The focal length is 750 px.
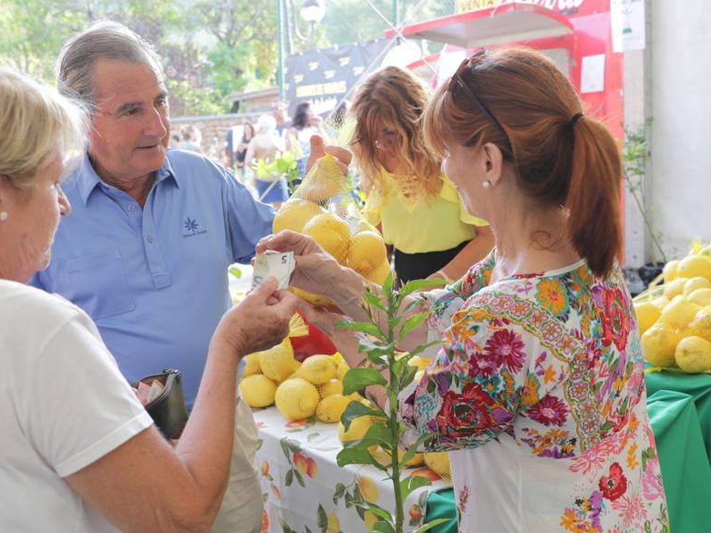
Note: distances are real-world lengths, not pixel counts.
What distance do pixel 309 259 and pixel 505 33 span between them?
6252 mm

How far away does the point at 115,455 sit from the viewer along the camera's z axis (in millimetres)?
839

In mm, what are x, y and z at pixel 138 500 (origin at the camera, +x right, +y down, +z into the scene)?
(-246, 266, 852)

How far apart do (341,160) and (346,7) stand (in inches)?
1445

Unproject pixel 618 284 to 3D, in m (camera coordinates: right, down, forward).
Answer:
(0.44, 0.03, 1.24)

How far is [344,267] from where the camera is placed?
4.88ft

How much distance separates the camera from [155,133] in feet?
5.50

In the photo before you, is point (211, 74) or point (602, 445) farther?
point (211, 74)

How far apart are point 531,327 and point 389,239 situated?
166 centimetres

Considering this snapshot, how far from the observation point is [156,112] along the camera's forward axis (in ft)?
5.52

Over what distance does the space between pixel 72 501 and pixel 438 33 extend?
261 inches

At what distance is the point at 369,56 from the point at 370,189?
33.0ft

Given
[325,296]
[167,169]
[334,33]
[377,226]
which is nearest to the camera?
[325,296]

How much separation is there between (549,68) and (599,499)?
2.29 feet

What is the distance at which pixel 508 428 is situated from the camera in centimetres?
115

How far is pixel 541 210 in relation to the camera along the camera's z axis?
120cm

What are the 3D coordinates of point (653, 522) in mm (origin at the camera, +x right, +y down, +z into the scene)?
(514, 442, 1275)

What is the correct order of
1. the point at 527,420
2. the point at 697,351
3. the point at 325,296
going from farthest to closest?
the point at 697,351 > the point at 325,296 > the point at 527,420

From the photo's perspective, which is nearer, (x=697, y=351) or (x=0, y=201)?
(x=0, y=201)

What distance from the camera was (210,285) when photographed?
1774 mm

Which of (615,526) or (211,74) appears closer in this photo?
(615,526)

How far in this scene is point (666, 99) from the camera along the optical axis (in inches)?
200

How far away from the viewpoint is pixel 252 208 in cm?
190
